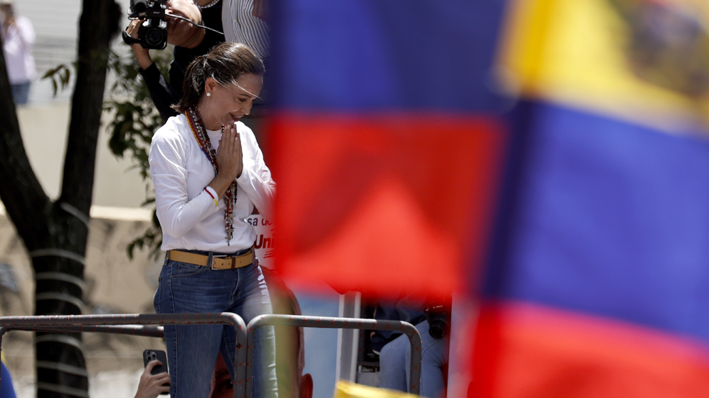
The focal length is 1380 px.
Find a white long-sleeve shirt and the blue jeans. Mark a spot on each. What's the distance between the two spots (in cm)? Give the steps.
White long-sleeve shirt: pixel (190, 193), depth ≈ 489.0 cm
Blue jeans: pixel (205, 352), depth ≈ 484.4 cm
Difference across the image ≈ 56.7 cm
Depth difference = 489.0 - 484.4 = 4.6 cm
Total distance = √(difference across the image² + depth difference²) = √(56.7² + 4.6²) = 56.9 cm
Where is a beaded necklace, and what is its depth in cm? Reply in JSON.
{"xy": [211, 157], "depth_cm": 492.4}
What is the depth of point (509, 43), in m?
2.948
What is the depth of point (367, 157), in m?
3.054
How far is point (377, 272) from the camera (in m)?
3.048
